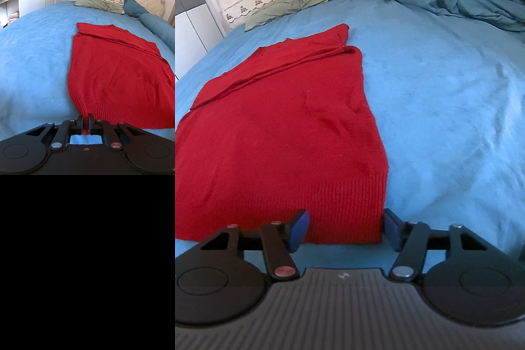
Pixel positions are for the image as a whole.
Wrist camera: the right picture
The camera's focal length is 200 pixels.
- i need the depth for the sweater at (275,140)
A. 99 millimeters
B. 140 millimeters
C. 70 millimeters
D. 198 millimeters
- D
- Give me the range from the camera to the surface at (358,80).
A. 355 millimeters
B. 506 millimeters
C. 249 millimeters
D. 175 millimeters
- C
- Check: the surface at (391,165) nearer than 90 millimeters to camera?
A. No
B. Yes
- A
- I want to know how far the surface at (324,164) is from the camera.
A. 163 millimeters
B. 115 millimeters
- A
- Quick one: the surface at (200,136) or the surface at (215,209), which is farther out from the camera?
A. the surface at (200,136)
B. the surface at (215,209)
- A
